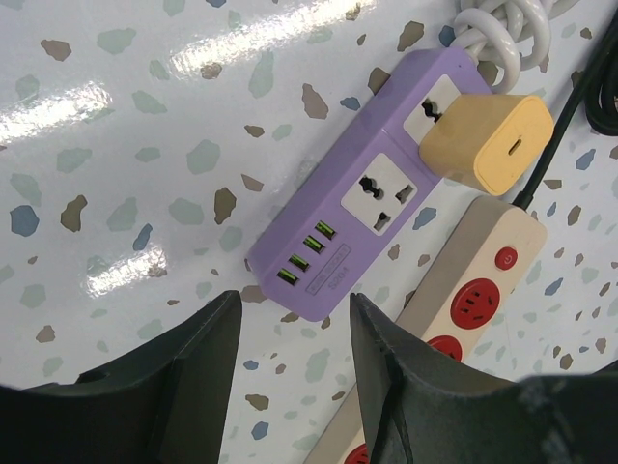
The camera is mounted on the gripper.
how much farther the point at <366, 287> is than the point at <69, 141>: 7.5 cm.
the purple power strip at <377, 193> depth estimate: 20.2 cm.
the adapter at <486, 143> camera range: 15.8 cm.
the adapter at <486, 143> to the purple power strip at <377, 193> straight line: 6.1 cm.
